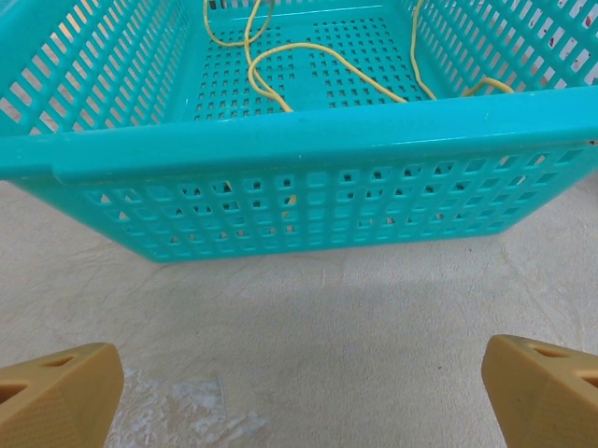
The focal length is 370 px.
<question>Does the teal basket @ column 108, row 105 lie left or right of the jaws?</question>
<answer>left</answer>
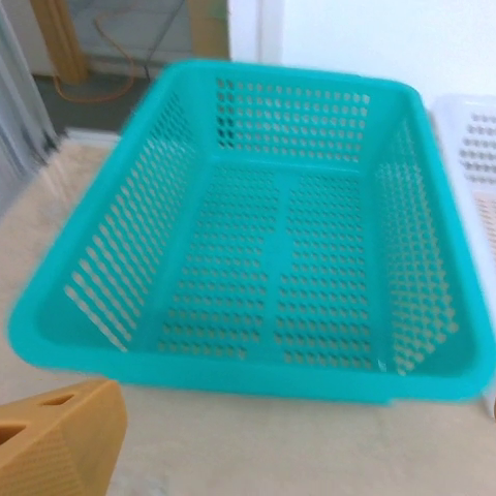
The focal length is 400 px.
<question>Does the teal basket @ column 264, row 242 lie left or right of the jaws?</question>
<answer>left</answer>
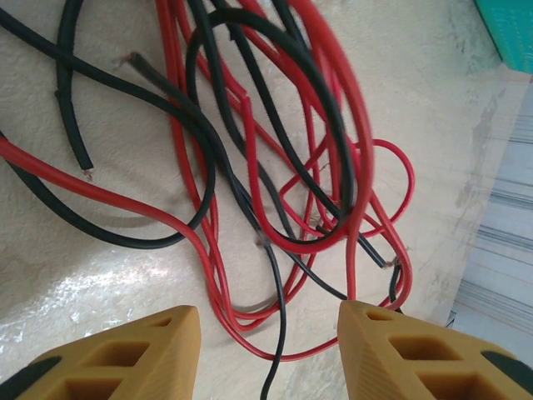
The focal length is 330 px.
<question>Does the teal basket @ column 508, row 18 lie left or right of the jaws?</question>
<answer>right</answer>
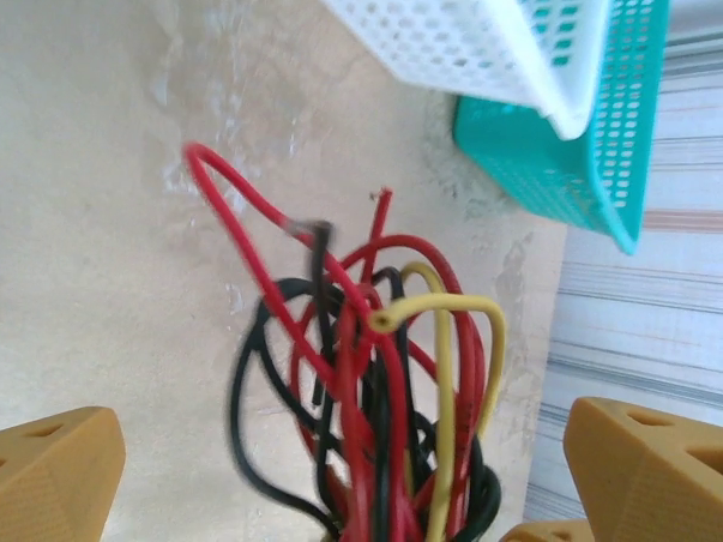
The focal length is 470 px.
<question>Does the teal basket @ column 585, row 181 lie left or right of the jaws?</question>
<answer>right</answer>
